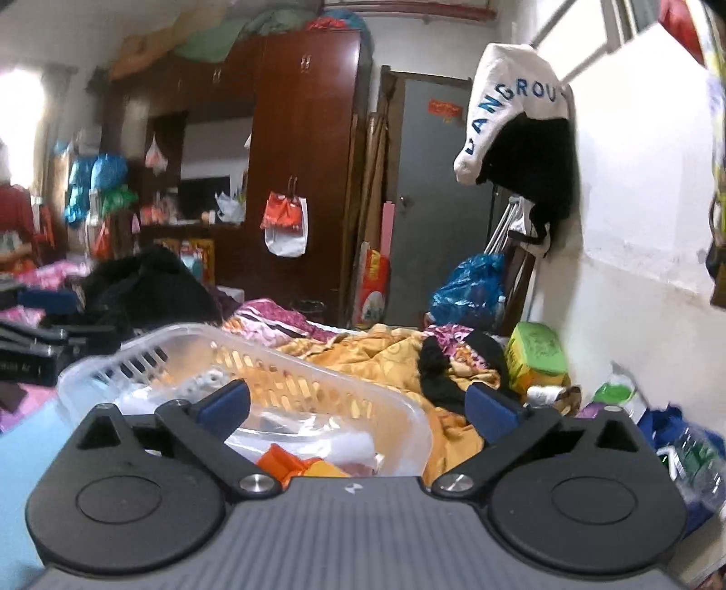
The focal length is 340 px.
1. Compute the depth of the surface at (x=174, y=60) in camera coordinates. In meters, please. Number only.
2.121
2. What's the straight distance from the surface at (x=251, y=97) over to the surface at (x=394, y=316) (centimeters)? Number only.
211.5
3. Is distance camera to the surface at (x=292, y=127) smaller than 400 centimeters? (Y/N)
Y.
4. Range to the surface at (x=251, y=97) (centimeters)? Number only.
216.2
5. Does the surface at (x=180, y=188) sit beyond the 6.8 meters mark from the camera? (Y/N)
N.
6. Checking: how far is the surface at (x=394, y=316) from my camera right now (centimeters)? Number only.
276.7
